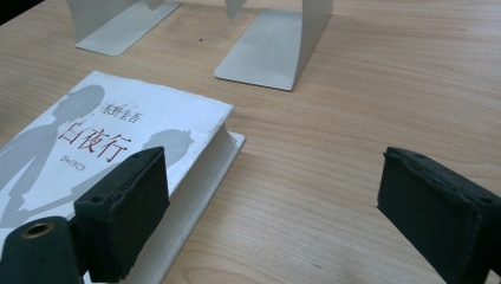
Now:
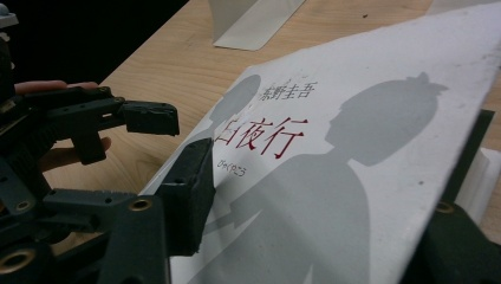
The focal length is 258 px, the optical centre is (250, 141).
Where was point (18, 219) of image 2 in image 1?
out of view
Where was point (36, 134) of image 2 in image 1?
out of view
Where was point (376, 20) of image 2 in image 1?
[207, 44]
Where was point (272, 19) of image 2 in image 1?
[134, 30]
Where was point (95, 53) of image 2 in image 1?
out of view
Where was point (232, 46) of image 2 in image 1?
[93, 50]
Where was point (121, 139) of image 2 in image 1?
out of view
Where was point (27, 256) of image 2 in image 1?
on the gripper
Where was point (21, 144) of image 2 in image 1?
out of view
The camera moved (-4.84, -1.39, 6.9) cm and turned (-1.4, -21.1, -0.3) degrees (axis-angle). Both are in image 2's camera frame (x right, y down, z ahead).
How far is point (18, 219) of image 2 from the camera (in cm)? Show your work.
Match in image 1: out of view, so can't triangulate
Depth by eye ≈ 11.7 cm
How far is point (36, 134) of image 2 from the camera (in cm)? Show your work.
Match in image 1: out of view, so can't triangulate
Depth by eye ≈ 16.0 cm
